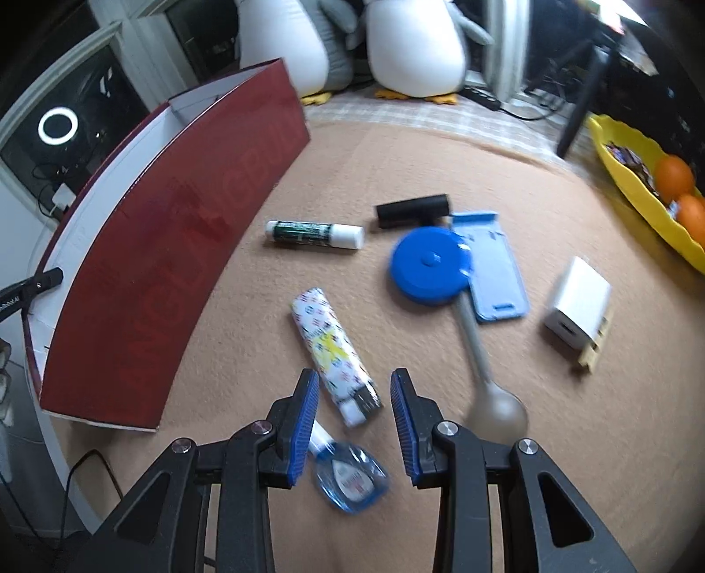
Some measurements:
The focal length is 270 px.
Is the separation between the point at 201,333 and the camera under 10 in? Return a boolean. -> True
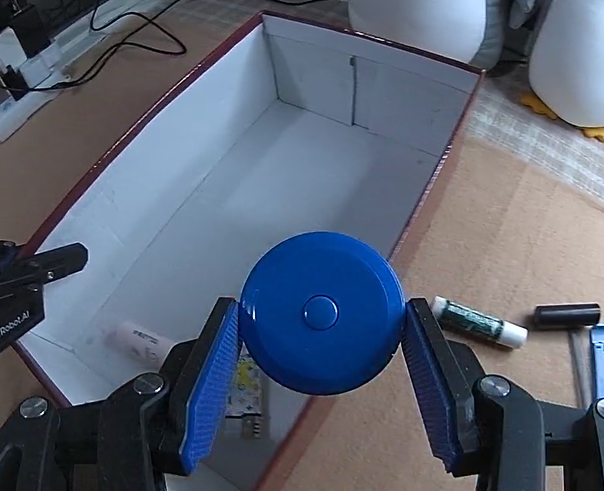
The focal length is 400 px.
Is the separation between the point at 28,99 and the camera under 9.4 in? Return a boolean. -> False
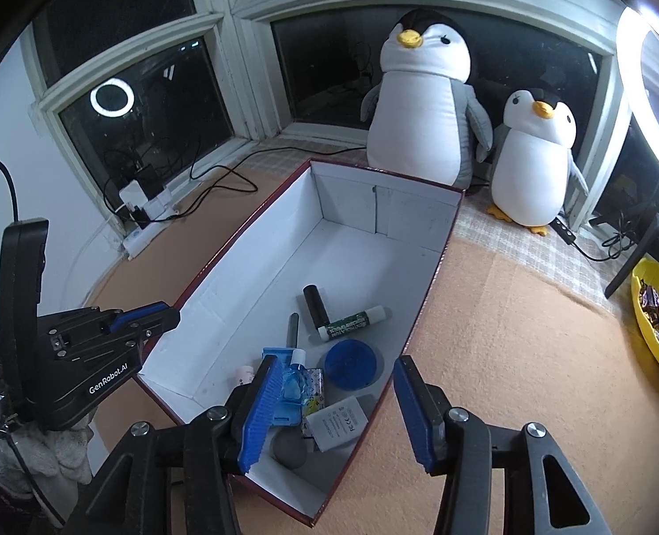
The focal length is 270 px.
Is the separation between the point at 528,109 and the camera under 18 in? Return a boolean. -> True
